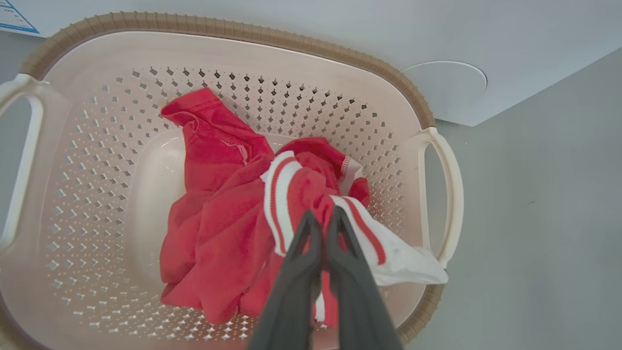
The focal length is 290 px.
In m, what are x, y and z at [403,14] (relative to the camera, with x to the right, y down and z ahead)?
(0.069, -0.119, 0.199)

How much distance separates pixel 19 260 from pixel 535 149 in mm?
546

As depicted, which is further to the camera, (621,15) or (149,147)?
(149,147)

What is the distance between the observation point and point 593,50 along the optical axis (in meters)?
0.211

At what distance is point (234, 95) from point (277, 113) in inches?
1.71

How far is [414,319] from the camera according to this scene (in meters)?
0.189

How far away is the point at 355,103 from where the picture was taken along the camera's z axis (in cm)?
25.1

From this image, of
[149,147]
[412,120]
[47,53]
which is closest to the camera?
[47,53]

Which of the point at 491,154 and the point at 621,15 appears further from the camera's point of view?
the point at 491,154

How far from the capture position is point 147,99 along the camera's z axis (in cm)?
25.1

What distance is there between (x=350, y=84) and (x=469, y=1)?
10.3 cm

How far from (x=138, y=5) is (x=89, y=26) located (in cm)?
5.4

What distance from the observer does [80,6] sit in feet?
0.732

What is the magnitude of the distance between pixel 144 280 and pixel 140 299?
0.024 m

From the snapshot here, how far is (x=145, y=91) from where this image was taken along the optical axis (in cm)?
24.2

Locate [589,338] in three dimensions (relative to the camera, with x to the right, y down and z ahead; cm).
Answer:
(37.2, 22.1, 34.5)

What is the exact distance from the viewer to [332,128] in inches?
11.38

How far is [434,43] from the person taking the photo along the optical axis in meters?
0.227

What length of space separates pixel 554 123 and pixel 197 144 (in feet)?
1.654

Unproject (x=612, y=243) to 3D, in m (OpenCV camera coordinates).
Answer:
(0.460, 0.106, 0.386)

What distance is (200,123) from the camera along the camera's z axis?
0.263 meters

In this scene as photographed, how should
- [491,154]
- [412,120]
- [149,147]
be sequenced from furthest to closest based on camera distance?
1. [491,154]
2. [149,147]
3. [412,120]

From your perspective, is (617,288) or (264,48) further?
(617,288)
